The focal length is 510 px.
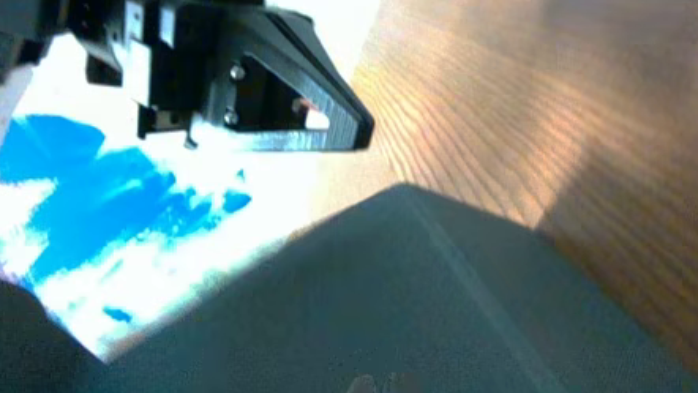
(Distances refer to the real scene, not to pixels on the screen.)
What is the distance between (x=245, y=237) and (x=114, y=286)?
274 millimetres

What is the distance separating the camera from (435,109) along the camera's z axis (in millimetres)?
455

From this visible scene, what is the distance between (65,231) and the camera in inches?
37.70

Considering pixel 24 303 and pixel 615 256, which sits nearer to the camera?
pixel 615 256

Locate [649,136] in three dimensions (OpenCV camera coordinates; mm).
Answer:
(128, -26, 212)

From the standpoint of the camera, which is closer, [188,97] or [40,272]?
[188,97]

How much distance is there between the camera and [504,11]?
0.380 metres

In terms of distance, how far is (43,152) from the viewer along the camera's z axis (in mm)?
898

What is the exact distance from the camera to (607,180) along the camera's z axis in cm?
22.9

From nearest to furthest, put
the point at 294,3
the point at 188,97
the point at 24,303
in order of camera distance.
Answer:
the point at 188,97
the point at 24,303
the point at 294,3

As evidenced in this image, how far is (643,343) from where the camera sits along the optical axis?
0.177 m

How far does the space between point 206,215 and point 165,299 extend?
20.7cm

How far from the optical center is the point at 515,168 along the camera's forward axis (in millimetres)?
304

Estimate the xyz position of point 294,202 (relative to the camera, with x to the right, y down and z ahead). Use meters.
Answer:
(-0.104, 0.013, 1.007)

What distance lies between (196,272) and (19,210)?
1.056 feet

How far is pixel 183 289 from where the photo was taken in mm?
1048

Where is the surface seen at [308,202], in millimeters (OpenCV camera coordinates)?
(-68, 12, 895)

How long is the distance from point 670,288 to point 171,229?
933 millimetres

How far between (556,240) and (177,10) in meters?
0.202

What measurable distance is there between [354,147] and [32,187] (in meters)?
0.889

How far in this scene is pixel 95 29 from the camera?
0.286 m

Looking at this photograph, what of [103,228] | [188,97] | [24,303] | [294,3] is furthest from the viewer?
[103,228]

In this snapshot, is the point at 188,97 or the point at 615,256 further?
the point at 188,97
